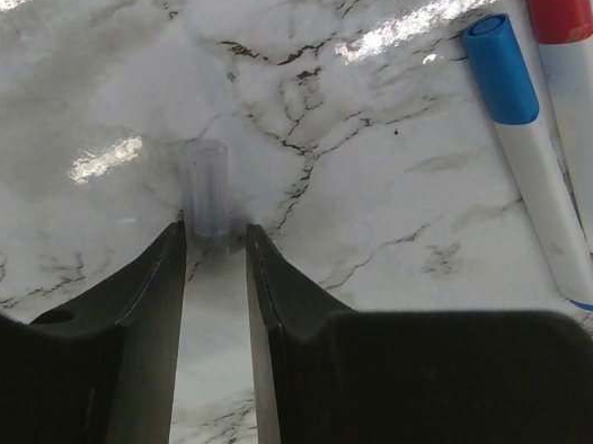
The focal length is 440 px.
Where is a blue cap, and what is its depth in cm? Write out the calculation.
Pixel: (492, 46)
Edge pixels: (481, 20), (519, 125)
Apparent size = √((519 - 481)² + (125 - 20)²) = 112 px
Real size ≈ 3.2 cm
Distance from the camera = focal length × real size / apparent size = 440 × 3.2 / 112 = 12.6 cm
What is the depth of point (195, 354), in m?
0.18
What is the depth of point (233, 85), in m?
0.13
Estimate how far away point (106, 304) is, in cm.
8.0
